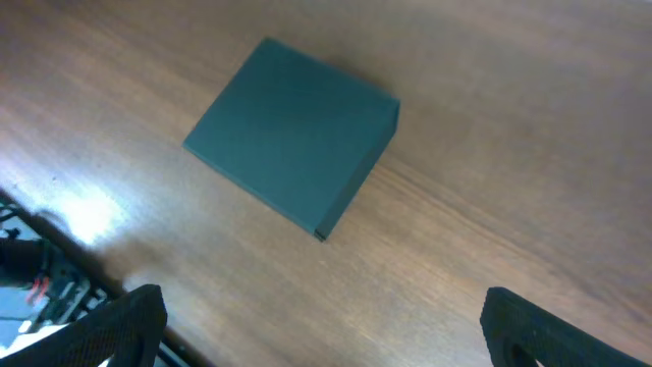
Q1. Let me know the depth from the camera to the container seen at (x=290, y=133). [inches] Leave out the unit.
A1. 15.5

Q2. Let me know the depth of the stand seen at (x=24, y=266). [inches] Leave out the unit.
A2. 16.6

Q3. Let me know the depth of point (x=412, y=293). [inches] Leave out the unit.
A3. 15.7

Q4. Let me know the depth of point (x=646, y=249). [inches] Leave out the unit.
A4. 14.8

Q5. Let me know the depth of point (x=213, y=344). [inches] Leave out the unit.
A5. 16.5

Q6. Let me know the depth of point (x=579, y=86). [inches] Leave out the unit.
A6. 17.4

